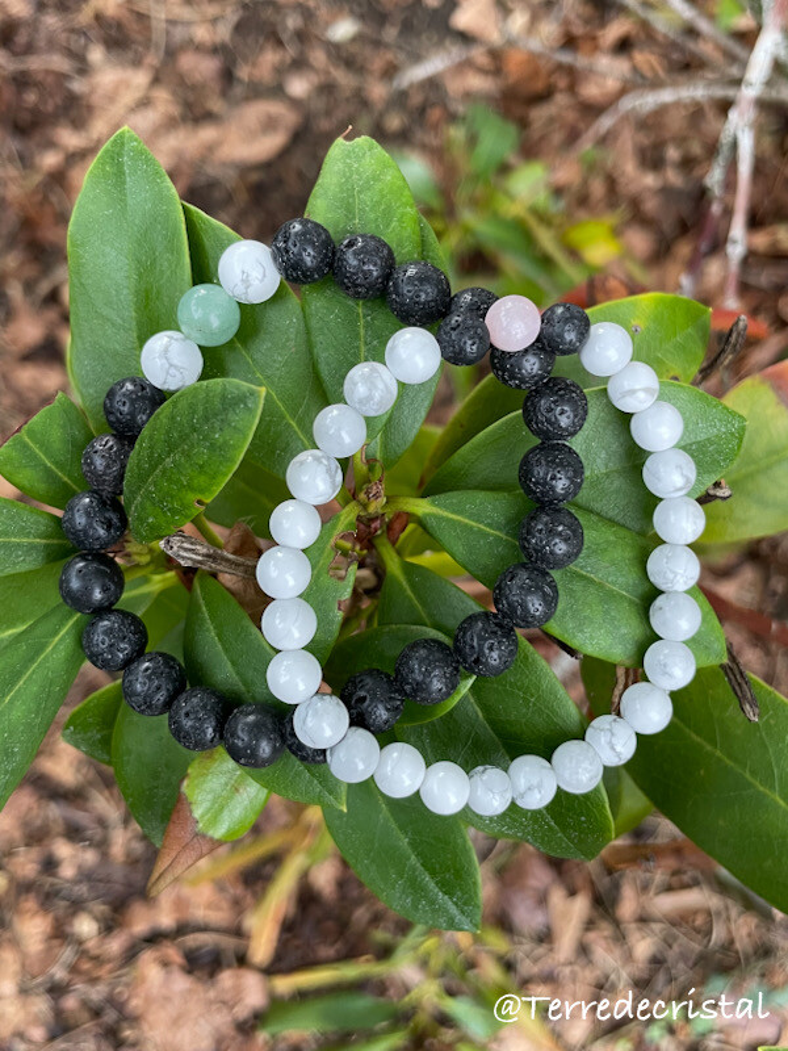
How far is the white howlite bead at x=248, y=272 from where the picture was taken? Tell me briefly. It's roughly 165 mm from the lens.
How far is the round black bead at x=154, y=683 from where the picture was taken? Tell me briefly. It's roughly 165 mm from the lens.
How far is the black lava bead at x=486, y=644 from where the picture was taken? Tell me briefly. It's roughly 165 mm from the lens.
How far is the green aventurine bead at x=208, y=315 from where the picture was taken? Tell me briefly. It's roughly 165 mm from the lens.
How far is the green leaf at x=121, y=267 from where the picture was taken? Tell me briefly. It's roughly 170 mm from the lens.
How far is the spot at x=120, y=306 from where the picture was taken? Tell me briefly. It's roughly 172 mm from the lens.
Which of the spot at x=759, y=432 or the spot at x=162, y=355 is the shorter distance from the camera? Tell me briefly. I'd say the spot at x=162, y=355.
